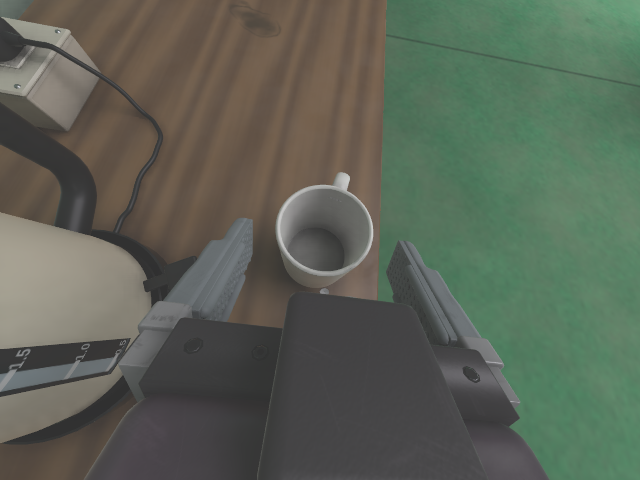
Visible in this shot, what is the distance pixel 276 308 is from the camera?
25.5cm

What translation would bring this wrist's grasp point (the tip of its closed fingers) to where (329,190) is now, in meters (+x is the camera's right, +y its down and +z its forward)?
(0.006, -0.048, 0.045)

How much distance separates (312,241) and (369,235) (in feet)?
0.326

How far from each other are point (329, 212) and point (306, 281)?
74 millimetres

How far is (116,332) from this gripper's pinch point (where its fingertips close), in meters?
0.169

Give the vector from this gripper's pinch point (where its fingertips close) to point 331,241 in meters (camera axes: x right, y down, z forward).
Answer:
(0.011, -0.003, 0.121)

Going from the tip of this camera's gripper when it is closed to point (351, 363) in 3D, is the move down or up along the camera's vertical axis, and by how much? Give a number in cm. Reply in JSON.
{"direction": "down", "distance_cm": 1.7}

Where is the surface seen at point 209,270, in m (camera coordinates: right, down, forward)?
(-0.048, 0.013, 0.101)

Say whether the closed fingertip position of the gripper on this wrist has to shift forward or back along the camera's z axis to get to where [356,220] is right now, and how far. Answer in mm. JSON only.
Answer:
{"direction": "forward", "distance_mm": 58}

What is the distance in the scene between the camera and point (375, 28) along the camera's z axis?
0.426 metres

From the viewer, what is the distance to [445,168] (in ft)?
4.275

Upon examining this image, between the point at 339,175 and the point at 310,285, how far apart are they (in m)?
0.114

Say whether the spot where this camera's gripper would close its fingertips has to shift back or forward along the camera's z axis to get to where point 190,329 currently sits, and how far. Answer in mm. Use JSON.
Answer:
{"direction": "back", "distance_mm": 92}

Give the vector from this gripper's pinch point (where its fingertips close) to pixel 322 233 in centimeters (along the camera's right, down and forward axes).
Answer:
(0.1, -1.3, 12.3)

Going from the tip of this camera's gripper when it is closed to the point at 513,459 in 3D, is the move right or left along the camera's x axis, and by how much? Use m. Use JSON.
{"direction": "right", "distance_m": 0.040}

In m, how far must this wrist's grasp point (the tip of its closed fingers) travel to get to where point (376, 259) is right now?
0.145

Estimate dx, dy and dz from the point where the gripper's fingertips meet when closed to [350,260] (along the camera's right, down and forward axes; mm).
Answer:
(28, 16, 74)

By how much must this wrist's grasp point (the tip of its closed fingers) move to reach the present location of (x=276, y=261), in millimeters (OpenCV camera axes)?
(-53, 20, 113)

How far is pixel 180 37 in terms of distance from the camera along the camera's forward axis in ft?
1.204

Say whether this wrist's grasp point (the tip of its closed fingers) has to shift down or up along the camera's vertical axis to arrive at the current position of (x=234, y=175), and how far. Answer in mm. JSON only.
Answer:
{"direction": "up", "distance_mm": 88}
